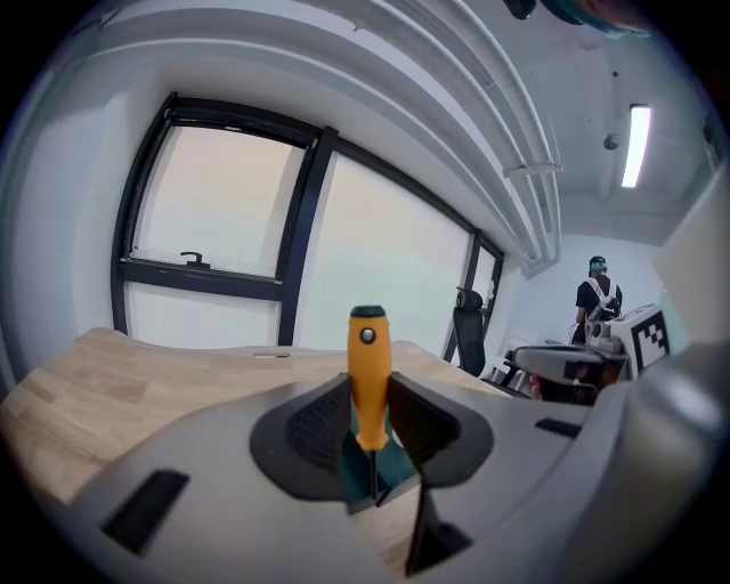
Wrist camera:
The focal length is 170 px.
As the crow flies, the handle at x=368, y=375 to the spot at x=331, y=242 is 89.1 cm.
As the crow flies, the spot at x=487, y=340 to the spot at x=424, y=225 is 193.4 cm.
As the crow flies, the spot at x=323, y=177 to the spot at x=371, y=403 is 90.3 cm.
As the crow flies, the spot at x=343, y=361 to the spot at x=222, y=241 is 73.5 cm.
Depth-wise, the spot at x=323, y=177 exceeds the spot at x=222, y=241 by 9.4 cm.
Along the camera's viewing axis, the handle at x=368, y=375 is 9.5 cm out.
